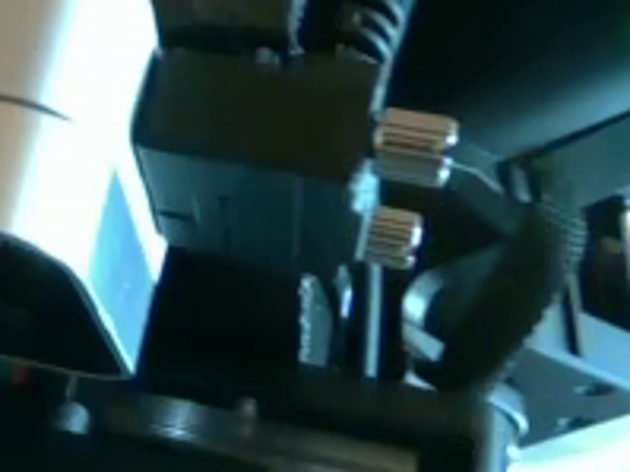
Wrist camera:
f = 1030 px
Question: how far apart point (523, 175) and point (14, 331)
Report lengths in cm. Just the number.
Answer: 11.8

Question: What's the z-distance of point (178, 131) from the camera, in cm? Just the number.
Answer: 6.9

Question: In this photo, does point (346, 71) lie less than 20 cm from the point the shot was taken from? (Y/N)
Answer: Y.

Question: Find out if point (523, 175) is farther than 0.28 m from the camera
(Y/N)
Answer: N.

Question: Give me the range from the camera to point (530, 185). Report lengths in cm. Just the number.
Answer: 19.2

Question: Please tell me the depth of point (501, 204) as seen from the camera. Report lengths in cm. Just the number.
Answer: 19.1

